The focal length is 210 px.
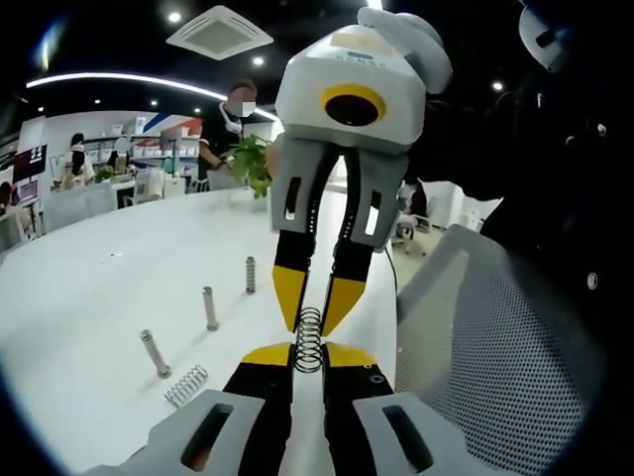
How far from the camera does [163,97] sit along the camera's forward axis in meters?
2.929

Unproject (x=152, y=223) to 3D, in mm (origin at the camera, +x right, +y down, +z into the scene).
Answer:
(-556, -79, 563)

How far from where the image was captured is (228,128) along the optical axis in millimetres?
1088

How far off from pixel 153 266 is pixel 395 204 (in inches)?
16.95

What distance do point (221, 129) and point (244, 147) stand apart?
566 millimetres

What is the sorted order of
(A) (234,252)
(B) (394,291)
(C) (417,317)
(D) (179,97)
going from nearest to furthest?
(C) (417,317) → (B) (394,291) → (A) (234,252) → (D) (179,97)

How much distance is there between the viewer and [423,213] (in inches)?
137.86

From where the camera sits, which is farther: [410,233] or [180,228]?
[410,233]

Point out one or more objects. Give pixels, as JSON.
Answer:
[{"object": "grey mesh chair", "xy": [495, 328]}, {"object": "spring", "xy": [309, 338]}]

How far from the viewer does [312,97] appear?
7.4 centimetres

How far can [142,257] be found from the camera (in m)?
0.351

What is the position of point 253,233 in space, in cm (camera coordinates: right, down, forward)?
(-17.2, -3.7, 57.9)

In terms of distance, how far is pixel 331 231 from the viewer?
68.3cm

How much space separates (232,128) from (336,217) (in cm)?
88.6

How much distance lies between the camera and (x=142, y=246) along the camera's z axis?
40.1 centimetres

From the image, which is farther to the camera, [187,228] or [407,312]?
[187,228]

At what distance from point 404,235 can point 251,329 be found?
12.433 feet

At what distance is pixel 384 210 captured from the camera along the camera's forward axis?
124 millimetres
